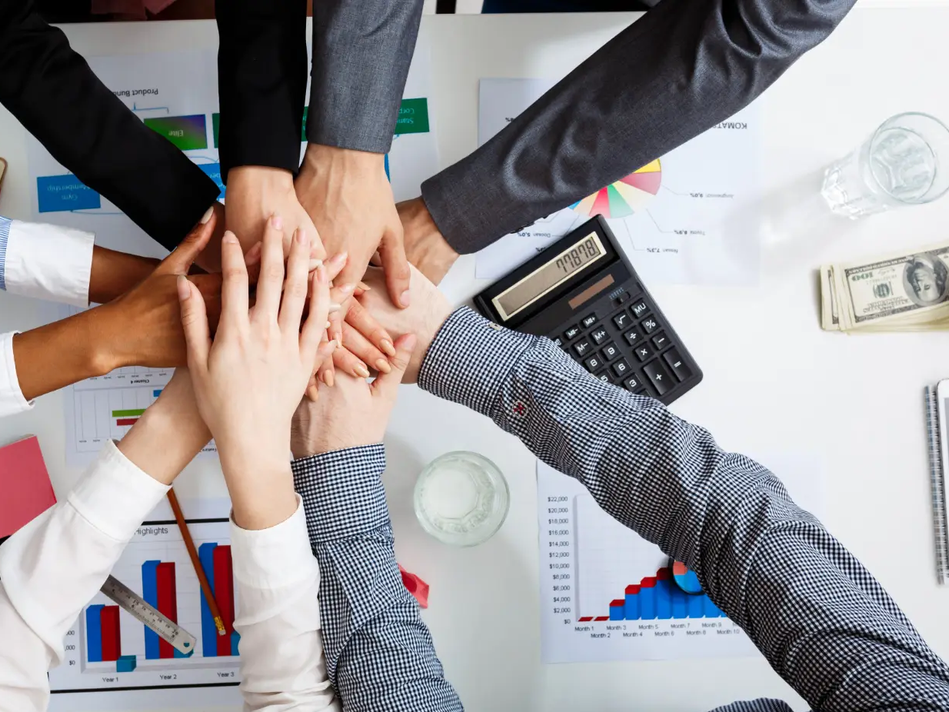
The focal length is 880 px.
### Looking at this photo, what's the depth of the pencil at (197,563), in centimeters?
It's about 80.7 cm away.

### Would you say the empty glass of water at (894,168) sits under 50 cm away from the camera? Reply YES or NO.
NO

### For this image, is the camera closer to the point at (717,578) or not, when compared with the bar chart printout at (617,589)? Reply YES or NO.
YES

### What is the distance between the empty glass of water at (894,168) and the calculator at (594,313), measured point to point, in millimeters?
Estimated: 302 mm.

